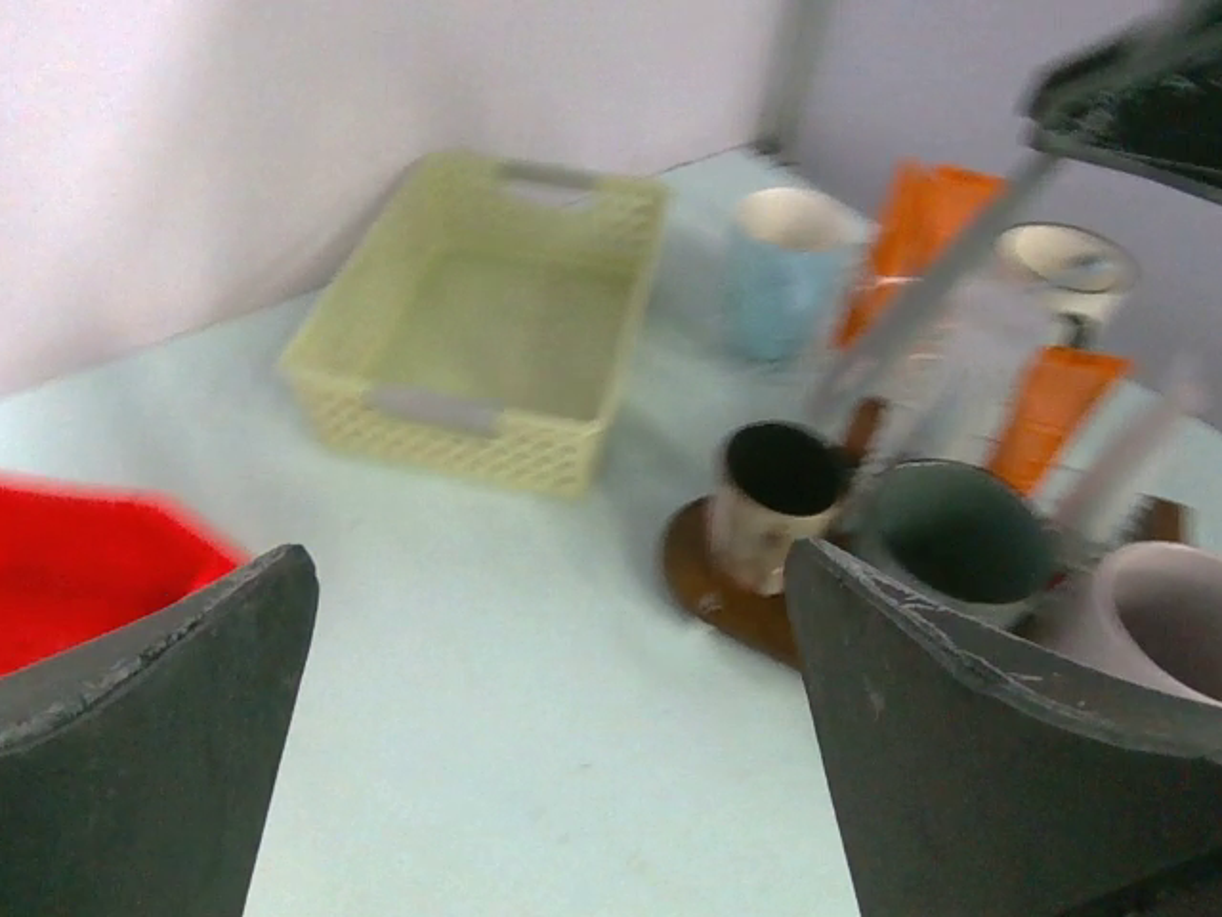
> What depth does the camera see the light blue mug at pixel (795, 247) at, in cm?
roughly 61.5 centimetres
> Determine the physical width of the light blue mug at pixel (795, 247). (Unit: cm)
roughly 8.5 centimetres
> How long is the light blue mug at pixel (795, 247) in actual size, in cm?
roughly 12.8 centimetres
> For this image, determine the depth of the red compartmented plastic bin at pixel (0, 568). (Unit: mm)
roughly 495 millimetres
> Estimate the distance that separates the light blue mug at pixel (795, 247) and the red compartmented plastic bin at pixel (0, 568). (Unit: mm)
roughly 577 millimetres
